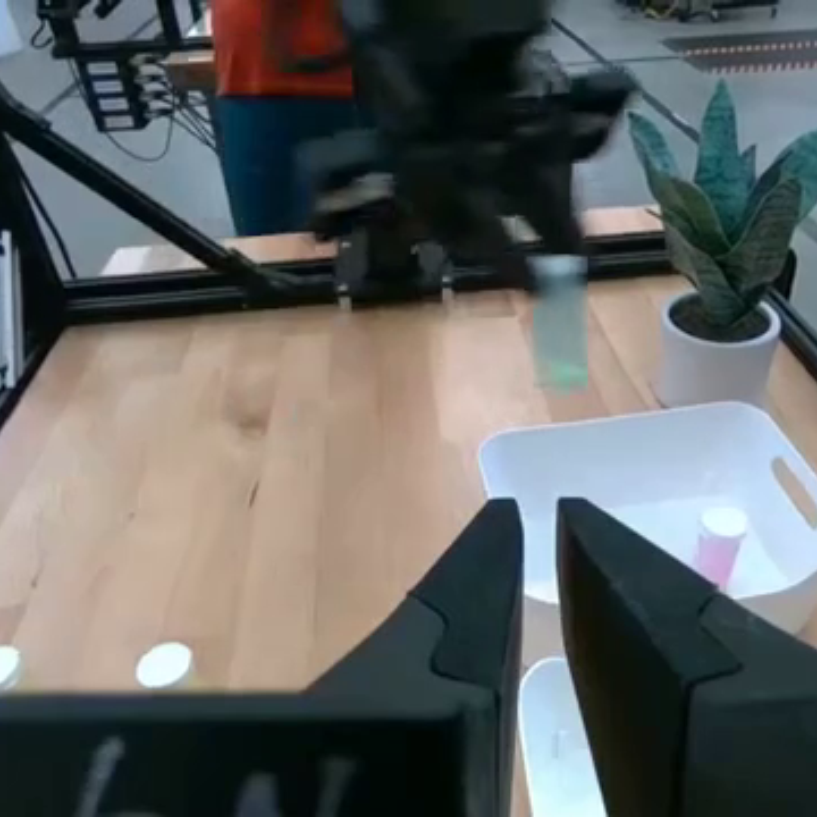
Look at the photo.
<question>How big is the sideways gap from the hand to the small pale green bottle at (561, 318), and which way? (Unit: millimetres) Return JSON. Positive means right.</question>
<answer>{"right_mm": 31}</answer>
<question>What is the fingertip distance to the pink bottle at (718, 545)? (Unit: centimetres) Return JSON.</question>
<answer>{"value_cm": 35.4}</answer>
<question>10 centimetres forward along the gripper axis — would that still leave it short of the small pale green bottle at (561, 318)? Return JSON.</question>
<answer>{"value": true}</answer>
